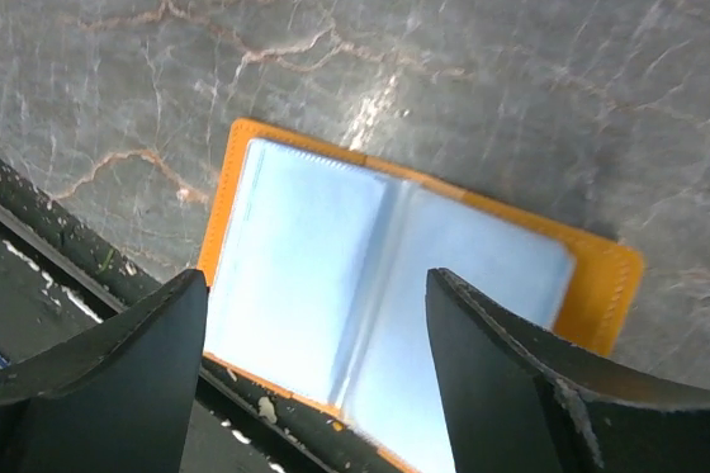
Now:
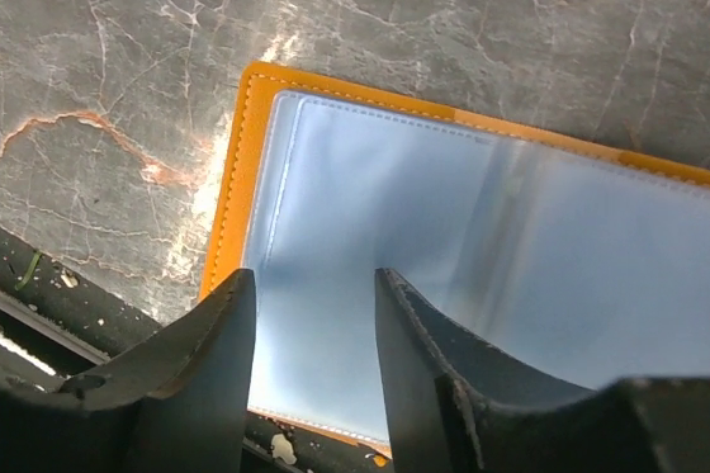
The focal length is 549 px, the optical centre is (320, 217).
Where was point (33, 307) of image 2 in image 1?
[106, 287]
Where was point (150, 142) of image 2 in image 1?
[183, 173]
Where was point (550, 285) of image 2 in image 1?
hidden
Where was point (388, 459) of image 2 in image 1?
[345, 426]
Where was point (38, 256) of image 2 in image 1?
[113, 251]
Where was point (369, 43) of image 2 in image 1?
[324, 111]
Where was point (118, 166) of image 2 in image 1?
[163, 189]
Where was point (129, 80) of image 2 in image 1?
[174, 131]
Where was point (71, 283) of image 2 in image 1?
[132, 272]
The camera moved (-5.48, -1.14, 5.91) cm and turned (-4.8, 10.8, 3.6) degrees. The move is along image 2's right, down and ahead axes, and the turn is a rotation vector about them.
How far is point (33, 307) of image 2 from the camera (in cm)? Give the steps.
Same point in image 1: (106, 287)
Lens distortion: small
With the camera's turn undone = (106, 287) rotated by (4.8, -10.8, -3.6) degrees = (-18, 263)
Parallax in x = -18 - 33 = -51 px
Pixels from centre = -18 - 320 = -338 px
Depth = (focal length * move right - pixels from centre * move ahead) / parallax = (549 * (-5.48) - (-338) * 5.91) / (-51) = (-3008.52 - (-1997.58)) / (-51) = -1010.94 / (-51) = 19.8 cm
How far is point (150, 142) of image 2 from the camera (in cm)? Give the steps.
Same point in image 1: (183, 173)
Lens distortion: small
With the camera's turn undone = (183, 173) rotated by (4.8, -10.8, -3.6) degrees = (60, 134)
Parallax in x = 60 - 150 = -90 px
Pixels from centre = 60 - 320 = -260 px
Depth = (focal length * move right - pixels from centre * move ahead) / parallax = (549 * (-5.48) - (-260) * 5.91) / (-90) = (-3008.52 - (-1536.6)) / (-90) = -1471.92 / (-90) = 16.4 cm
